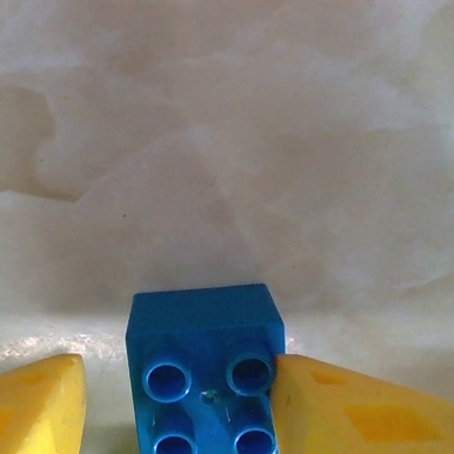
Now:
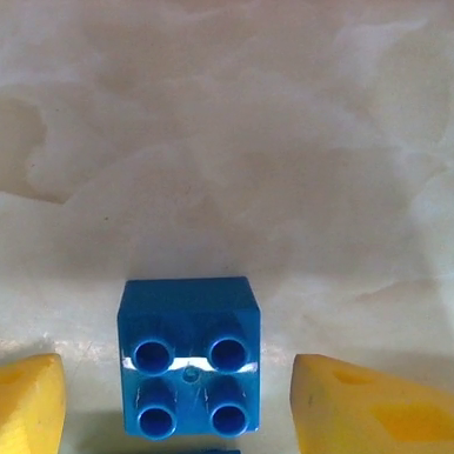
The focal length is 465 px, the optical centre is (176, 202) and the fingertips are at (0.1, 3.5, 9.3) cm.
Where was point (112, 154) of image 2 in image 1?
[127, 144]
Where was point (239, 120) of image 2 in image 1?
[267, 101]
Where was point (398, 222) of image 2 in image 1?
[447, 208]
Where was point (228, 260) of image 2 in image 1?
[259, 257]
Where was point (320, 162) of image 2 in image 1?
[358, 145]
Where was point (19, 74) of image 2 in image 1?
[22, 59]
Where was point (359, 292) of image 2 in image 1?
[404, 287]
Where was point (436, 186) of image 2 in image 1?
out of view
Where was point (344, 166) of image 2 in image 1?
[385, 148]
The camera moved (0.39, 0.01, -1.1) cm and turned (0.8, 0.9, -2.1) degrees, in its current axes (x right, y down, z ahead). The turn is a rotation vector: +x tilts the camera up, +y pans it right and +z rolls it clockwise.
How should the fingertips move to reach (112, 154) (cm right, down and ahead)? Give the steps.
In image 1: (127, 144)
Lens distortion: small
Without the rotation = (127, 144) rotated by (-0.8, -0.9, 2.1) degrees = (122, 149)
Shift in x = 122 - 112 = 10 px
Pixels from centre = 122 - 176 = -54 px
Depth = (focal length × move right - pixels from centre × move ahead) / shift = (465 × 0.39 - (-54) × (-1.1)) / 10 = (181.35 - 59.4) / 10 = 121.95 / 10 = 12.2 cm
Right of the camera = (x - centre x) × depth / focal length = (112 - 176) × 12.2 / 465 = -1.7 cm
Down from the camera = (y - centre y) × depth / focal length = (154 - 202) × 12.2 / 465 = -1.3 cm
From the fingertips = (right, down, depth) - fingertips = (-1.7, -1.3, 12.2) - (0.1, 3.5, 9.3) = (-1.8, -4.8, 2.9) cm
Would closing now pinch that exact spot? no
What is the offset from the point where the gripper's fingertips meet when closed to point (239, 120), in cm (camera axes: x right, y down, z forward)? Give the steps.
In image 1: (267, 101)
Lens distortion: small
Without the rotation = (267, 101) rotated by (-0.8, -0.9, 2.1) degrees = (263, 111)
Shift in x = 263 - 239 = 24 px
Pixels from centre = 263 - 176 = 87 px
Depth = (focal length × move right - pixels from centre × move ahead) / shift = (465 × 0.39 - 87 × (-1.1)) / 24 = (181.35 - (-95.7)) / 24 = 277.05 / 24 = 11.5 cm
Right of the camera = (x - centre x) × depth / focal length = (239 - 176) × 11.5 / 465 = 1.6 cm
Down from the camera = (y - centre y) × depth / focal length = (120 - 202) × 11.5 / 465 = -2.0 cm
From the fingertips = (right, down, depth) - fingertips = (1.6, -2.0, 11.5) - (0.1, 3.5, 9.3) = (1.5, -5.5, 2.2) cm
Would closing now pinch that exact spot? no
